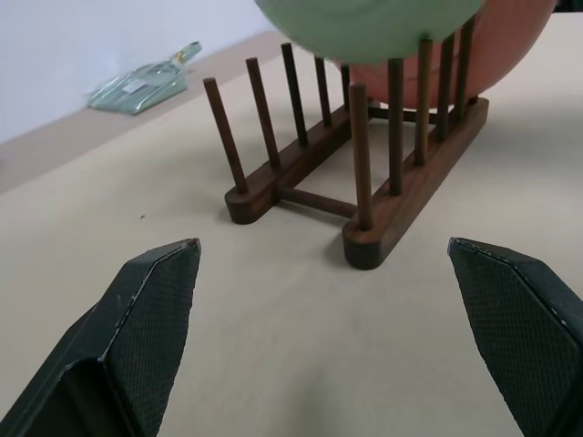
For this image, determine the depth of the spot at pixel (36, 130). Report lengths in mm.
530 millimetres
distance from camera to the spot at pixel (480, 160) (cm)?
26.7 centimetres
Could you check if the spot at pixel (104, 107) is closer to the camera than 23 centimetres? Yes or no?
No
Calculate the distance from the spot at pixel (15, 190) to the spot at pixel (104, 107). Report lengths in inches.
9.2 inches
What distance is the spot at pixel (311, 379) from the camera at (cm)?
15.3 centimetres
